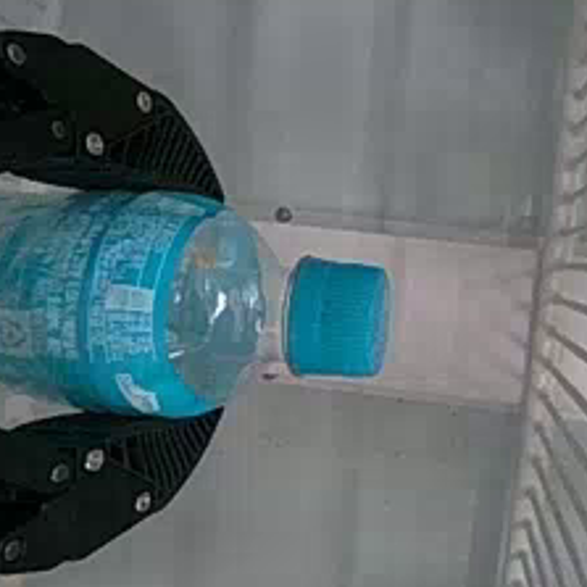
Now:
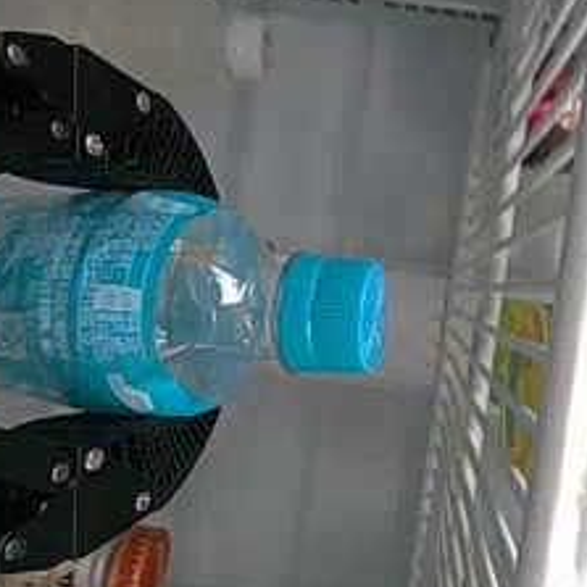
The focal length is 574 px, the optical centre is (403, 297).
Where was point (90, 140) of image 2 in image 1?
moved
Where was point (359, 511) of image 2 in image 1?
[415, 569]
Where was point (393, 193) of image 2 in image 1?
[454, 130]
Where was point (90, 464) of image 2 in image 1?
on the gripper
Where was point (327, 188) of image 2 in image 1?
[361, 126]
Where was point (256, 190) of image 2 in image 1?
[263, 133]
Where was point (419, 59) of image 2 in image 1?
out of view
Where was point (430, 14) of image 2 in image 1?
out of view
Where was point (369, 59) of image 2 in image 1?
out of view
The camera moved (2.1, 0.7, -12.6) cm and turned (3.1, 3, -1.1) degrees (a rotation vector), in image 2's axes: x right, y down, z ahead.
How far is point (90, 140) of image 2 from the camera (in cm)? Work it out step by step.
Match in image 1: it moved, so can't triangulate
Depth ≈ 12.9 cm
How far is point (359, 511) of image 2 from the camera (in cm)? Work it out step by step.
Match in image 1: (415, 569)
Lens distortion: small
With the camera's turn undone = (415, 569) rotated by (-3.1, -3, 1.1) degrees = (379, 608)
Disparity in y = 608 − 511 = 97 px
Pixels from centre = 608 − 297 = 311 px
Depth = (focal length × move down − pixels from centre × move ahead) ÷ disparity = (574 × 0.7 − 311 × (-12.6)) ÷ 97 = (401.8 − (-3918.6)) ÷ 97 = 4320.4 ÷ 97 = 44.5 cm
